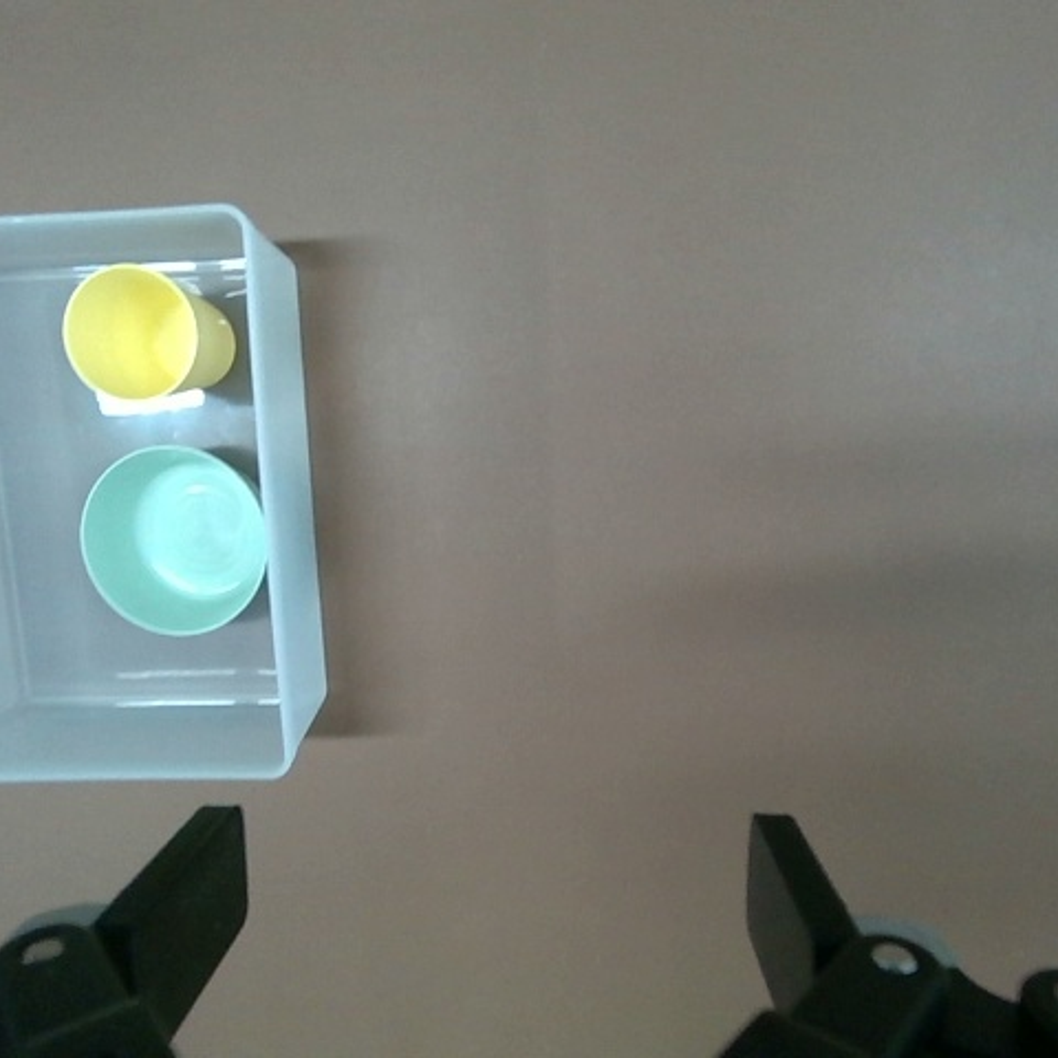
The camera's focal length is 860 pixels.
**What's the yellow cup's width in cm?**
9.5 cm

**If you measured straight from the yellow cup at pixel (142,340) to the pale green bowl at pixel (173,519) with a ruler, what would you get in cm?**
12.0 cm

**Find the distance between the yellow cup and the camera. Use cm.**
52.8 cm

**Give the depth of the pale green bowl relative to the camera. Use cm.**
57.6 cm

